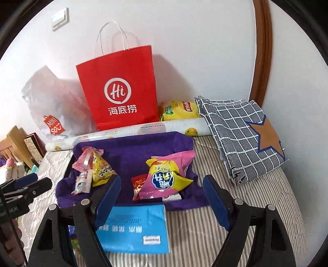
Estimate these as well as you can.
### What is the depth value of the pink-and-yellow chip bag at pixel <167, 175>? In millimeters, please. Number only.
213

### Tell me if point <135, 41> is farther away than point <212, 60>.
no

### Please tell me the depth of point <246, 79> as seen from the camera. In millimeters, please. Number only.
417

### Depth estimate for point <67, 135>, please. In millimeters, please. Number only.
371

### Which one is deeper in the image, point <207, 113> or point <119, 232>?
point <207, 113>

### For this image, determine the depth of point <205, 163>. In millimeters, please. Number only.
318

